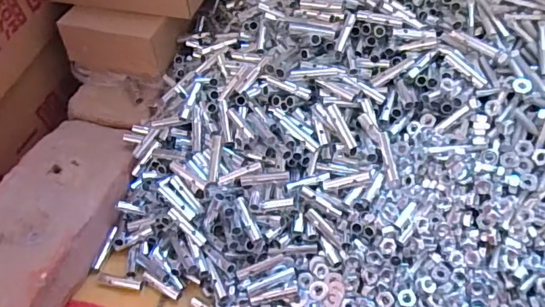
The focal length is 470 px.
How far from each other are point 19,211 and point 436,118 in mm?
393

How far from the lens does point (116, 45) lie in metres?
0.523

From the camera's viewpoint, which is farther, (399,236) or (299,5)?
(299,5)

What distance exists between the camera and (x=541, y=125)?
1.301ft

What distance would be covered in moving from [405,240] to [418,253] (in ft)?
0.052

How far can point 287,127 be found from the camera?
0.437m

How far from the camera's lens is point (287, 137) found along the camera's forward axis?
1.410ft

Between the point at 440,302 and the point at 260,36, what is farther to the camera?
the point at 260,36

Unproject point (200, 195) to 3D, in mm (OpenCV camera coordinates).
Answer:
(-68, 39, 446)

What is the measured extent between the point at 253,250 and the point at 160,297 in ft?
0.316

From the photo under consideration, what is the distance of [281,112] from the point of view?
0.446m

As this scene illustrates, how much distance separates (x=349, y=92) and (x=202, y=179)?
0.525 ft

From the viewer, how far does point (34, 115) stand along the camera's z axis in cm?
56.8

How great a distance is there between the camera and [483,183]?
1.291 ft

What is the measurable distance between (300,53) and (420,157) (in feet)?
0.493

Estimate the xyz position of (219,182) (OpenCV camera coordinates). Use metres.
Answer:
(-0.050, 0.027, 0.442)

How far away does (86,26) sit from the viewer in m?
0.511

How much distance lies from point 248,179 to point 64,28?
28.2 centimetres

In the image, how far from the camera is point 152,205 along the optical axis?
1.524 ft

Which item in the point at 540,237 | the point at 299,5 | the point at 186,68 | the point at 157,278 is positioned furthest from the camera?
the point at 186,68

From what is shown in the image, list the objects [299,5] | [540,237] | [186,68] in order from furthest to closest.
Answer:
[186,68], [299,5], [540,237]

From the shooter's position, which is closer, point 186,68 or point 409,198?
point 409,198

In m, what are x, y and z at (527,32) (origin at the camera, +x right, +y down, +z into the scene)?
(0.229, -0.109, 0.423)
